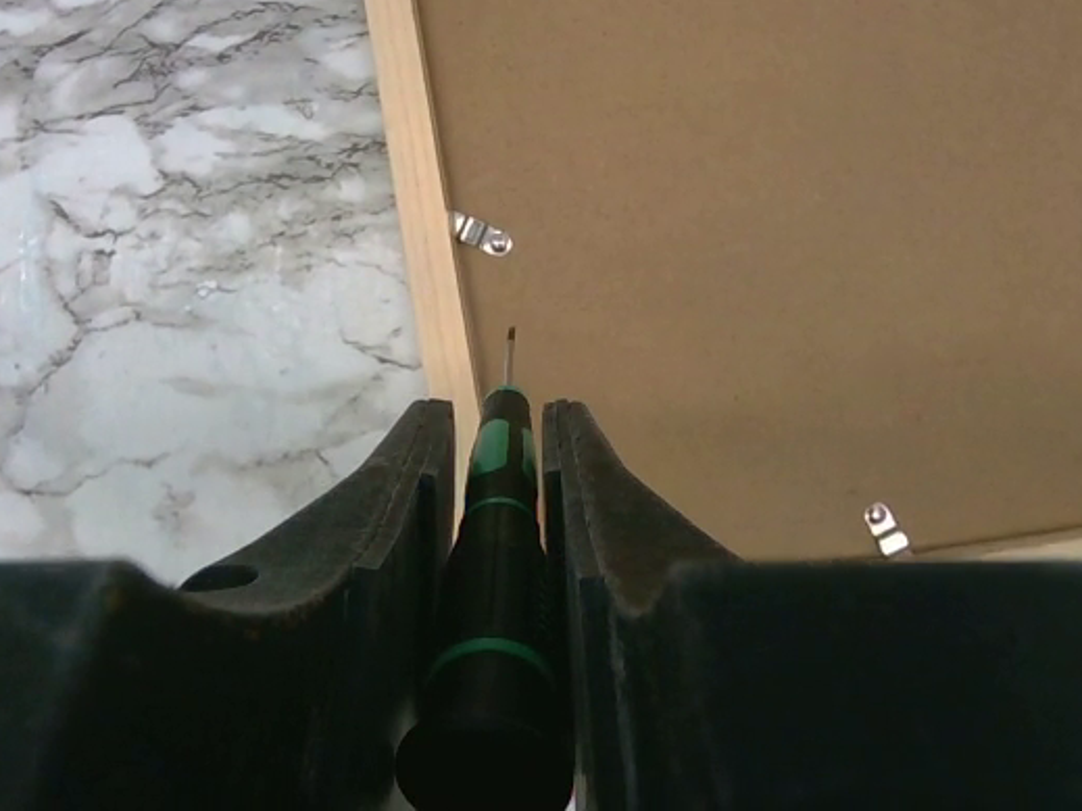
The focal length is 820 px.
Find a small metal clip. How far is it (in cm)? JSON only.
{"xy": [474, 232], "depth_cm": 25.5}
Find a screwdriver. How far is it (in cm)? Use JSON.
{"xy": [486, 743], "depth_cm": 8.5}
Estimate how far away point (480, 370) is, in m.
0.256
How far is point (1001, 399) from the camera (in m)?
0.247
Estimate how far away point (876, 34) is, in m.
0.250
